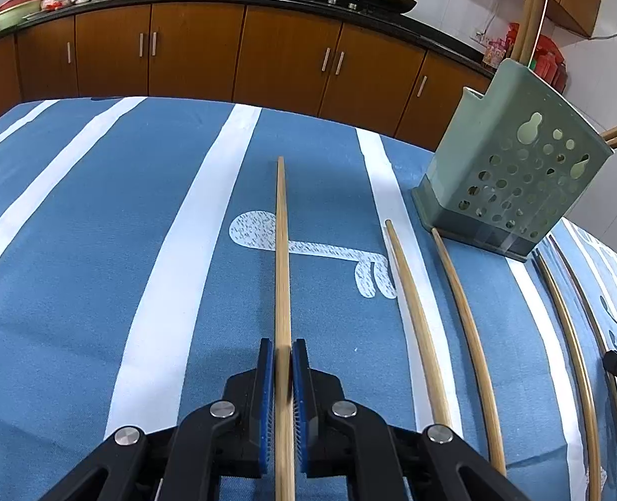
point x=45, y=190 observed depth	15.4 cm
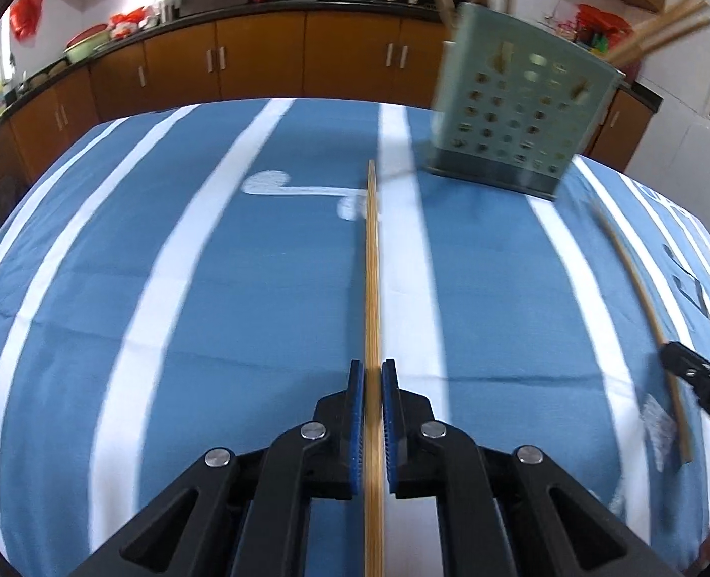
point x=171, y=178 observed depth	21.0 cm
